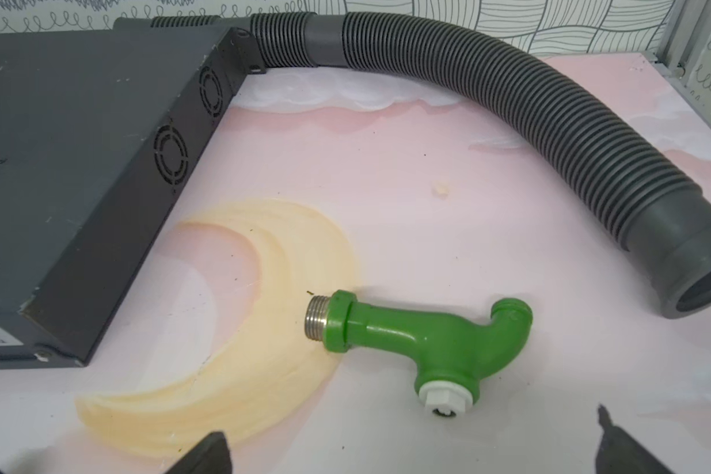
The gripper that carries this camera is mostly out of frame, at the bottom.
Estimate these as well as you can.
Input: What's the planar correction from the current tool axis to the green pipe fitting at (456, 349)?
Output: 19 mm right, 29 mm down
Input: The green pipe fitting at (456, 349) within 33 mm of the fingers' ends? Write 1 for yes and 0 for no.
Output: 0
